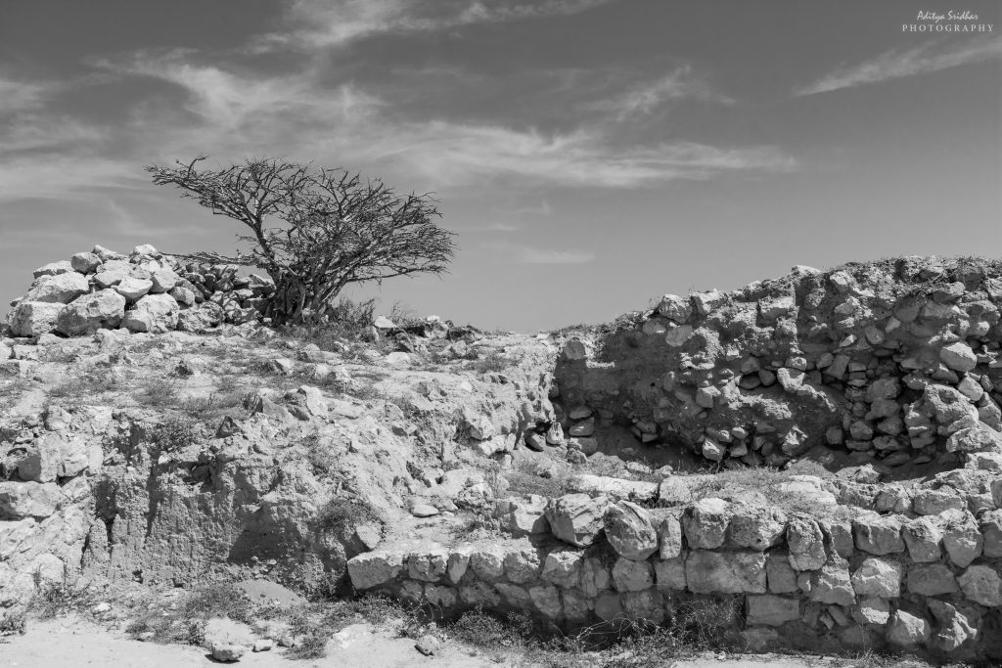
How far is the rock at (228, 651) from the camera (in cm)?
533.6
